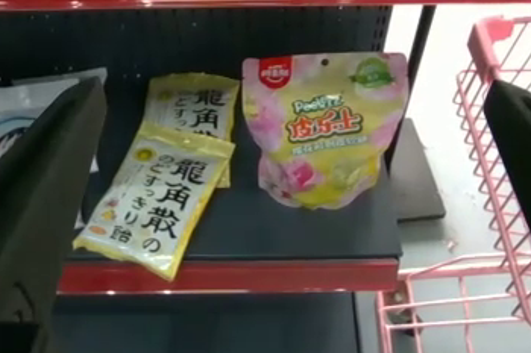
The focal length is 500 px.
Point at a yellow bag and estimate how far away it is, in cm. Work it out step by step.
Location: (169, 181)
Endpoints: (123, 259), (185, 132)
Apparent size = √((185 − 123)² + (259 − 132)²) = 141 px
Physical size ≈ 18.1 cm
Distance = focal length × physical size ÷ apparent size = 500 × 18.1 ÷ 141 = 64.2 cm
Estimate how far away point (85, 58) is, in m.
0.73
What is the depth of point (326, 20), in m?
0.67
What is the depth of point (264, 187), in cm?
62.5
